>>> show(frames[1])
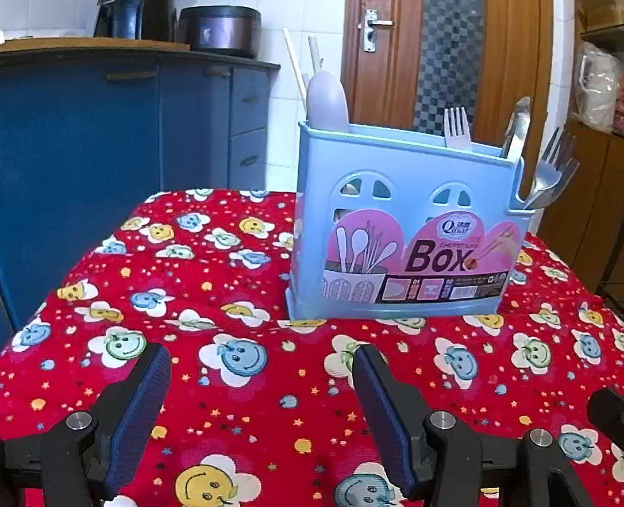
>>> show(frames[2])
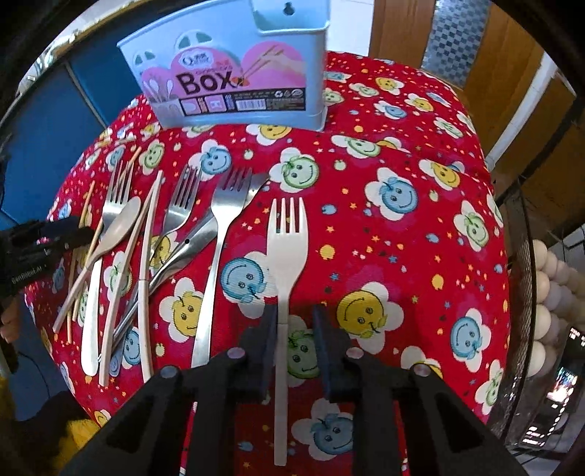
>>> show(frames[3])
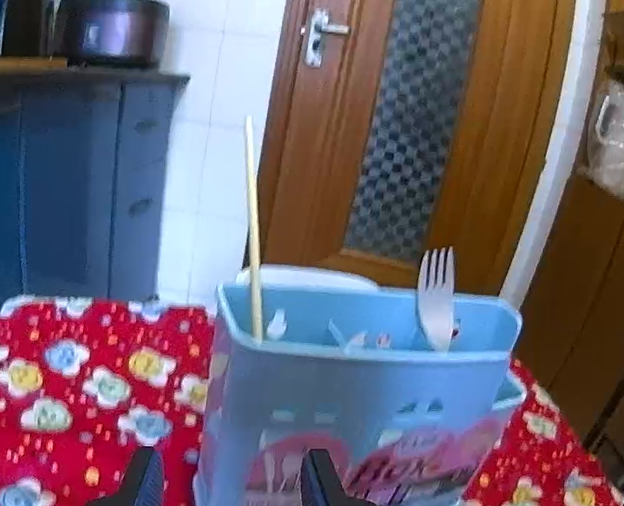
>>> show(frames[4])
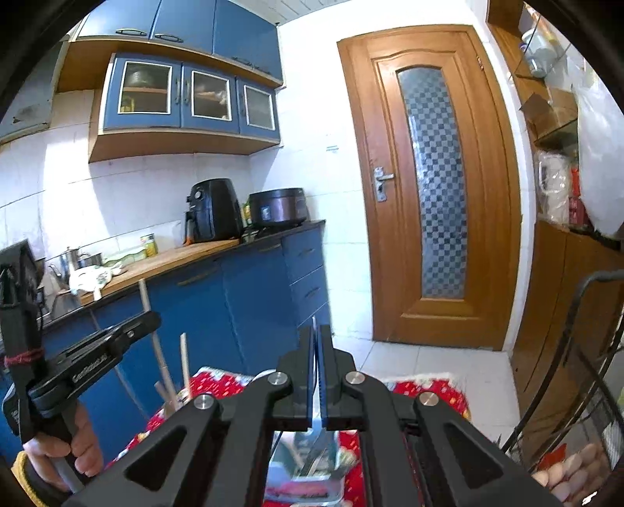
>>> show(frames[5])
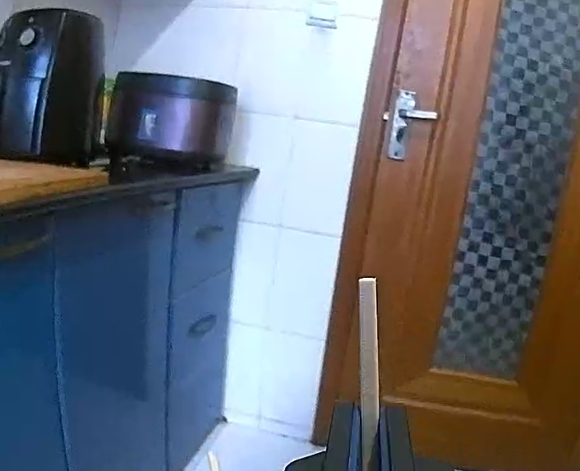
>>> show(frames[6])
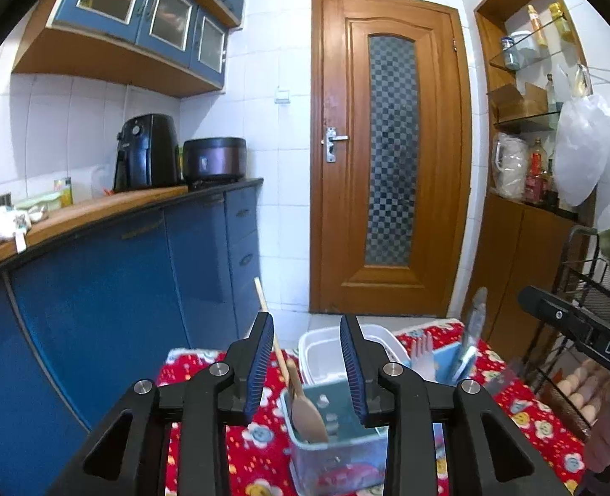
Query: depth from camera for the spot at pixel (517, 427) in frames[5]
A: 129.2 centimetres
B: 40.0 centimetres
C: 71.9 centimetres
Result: A: 129.2 centimetres
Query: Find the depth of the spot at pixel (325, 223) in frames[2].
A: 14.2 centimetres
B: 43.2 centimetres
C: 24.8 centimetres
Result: A: 14.2 centimetres
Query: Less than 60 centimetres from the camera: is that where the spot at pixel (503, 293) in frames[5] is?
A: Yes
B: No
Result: B: No
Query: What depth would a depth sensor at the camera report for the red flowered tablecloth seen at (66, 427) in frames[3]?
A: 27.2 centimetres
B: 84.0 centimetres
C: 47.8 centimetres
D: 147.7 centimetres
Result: A: 27.2 centimetres
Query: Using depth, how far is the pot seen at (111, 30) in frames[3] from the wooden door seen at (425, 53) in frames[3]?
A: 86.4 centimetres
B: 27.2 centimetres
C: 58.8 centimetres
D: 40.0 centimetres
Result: A: 86.4 centimetres
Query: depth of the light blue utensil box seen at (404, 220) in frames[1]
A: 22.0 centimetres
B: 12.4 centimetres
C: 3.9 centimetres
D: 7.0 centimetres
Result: A: 22.0 centimetres
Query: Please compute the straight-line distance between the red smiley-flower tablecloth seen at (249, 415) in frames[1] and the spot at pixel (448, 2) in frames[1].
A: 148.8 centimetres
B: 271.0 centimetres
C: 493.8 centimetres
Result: A: 148.8 centimetres
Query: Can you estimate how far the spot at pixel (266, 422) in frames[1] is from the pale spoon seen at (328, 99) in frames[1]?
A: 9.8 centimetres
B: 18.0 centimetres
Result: B: 18.0 centimetres
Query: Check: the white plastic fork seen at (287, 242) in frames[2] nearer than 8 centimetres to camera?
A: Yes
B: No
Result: B: No
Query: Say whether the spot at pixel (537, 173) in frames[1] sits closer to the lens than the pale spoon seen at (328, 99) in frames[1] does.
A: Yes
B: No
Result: B: No
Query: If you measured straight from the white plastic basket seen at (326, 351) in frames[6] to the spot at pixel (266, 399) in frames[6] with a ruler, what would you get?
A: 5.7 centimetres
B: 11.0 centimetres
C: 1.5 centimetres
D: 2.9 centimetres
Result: B: 11.0 centimetres
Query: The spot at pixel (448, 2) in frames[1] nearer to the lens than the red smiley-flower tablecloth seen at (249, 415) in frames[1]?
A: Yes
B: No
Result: B: No
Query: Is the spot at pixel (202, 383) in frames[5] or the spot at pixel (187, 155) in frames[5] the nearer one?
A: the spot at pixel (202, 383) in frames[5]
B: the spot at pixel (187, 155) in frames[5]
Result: B: the spot at pixel (187, 155) in frames[5]
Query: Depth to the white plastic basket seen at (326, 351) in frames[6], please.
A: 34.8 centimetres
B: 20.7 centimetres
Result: A: 34.8 centimetres
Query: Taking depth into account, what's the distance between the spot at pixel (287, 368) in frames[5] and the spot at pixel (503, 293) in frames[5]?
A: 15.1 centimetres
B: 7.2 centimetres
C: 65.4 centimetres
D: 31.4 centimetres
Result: C: 65.4 centimetres
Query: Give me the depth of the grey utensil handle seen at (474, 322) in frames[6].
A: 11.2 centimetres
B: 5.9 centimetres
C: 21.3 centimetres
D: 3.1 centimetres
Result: C: 21.3 centimetres
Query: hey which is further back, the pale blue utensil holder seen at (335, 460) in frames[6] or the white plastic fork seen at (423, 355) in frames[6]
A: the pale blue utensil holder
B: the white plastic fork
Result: B: the white plastic fork
